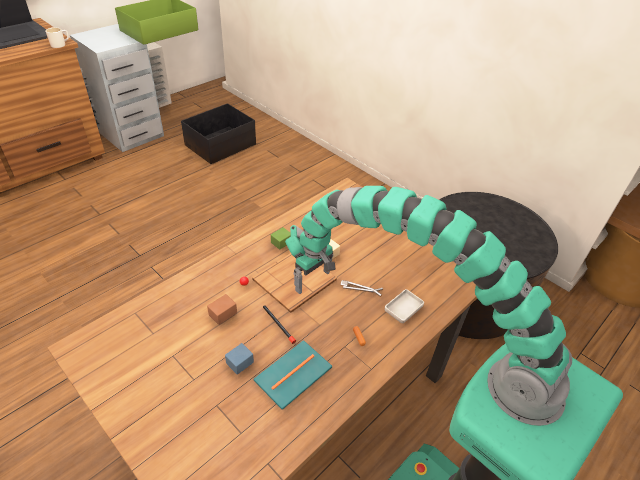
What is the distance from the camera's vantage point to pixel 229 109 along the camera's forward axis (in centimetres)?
403.8

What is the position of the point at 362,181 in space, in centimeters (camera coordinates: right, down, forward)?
(32.0, -44.0, 369.7)

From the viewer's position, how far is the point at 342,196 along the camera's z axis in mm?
1202

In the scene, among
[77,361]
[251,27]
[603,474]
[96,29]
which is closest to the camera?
[77,361]

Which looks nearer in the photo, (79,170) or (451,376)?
(451,376)

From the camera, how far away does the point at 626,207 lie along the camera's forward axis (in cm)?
275.8

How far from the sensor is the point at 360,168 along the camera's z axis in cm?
381.1

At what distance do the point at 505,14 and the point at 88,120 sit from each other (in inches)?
109.90

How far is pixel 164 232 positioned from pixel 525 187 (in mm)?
2244

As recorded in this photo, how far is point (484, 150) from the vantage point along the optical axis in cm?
295.4

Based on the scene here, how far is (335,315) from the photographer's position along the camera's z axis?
5.805 ft

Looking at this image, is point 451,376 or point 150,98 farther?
point 150,98

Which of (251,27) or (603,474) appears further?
(251,27)

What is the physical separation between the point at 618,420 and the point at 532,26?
6.457 feet

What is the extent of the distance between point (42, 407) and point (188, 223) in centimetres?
138.4

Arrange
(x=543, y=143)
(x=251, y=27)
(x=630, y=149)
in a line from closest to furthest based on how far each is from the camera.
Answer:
(x=630, y=149) < (x=543, y=143) < (x=251, y=27)

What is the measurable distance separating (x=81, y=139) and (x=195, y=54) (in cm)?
152.0

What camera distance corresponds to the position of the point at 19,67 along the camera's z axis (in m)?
3.009

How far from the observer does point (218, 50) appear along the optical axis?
467.1 cm

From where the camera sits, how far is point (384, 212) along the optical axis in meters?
1.116

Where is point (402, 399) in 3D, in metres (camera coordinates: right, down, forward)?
(0.402, 0.778, 2.397)

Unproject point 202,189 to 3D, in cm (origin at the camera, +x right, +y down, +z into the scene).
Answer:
(-84.4, -36.3, 353.1)

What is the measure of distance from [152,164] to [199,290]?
2206 mm
